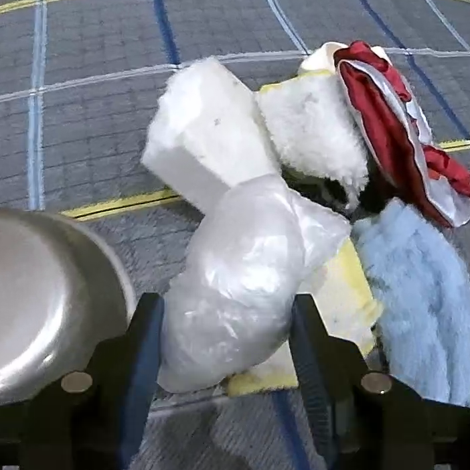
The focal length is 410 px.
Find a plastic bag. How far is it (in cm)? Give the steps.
Location: (264, 238)
Endpoints: (186, 261), (289, 324)
Size in pixels = √((289 − 186)² + (324 − 261)²) = 121 px
Real size ≈ 3.5 cm
Distance = focal length × real size / size in pixels = 410 × 3.5 / 121 = 11.9 cm
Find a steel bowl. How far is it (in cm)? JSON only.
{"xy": [15, 294], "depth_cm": 14.8}
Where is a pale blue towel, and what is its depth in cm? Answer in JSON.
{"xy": [438, 340], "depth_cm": 16.3}
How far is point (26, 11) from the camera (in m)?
0.302
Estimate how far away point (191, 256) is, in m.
0.118
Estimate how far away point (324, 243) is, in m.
0.127
